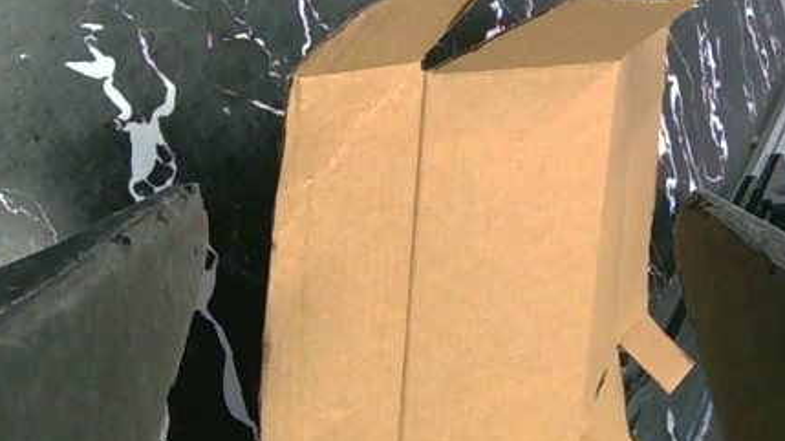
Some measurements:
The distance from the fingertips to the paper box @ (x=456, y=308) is 3 inches.
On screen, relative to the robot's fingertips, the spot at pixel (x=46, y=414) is lower.
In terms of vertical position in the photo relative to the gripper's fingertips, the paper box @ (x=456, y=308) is further down.
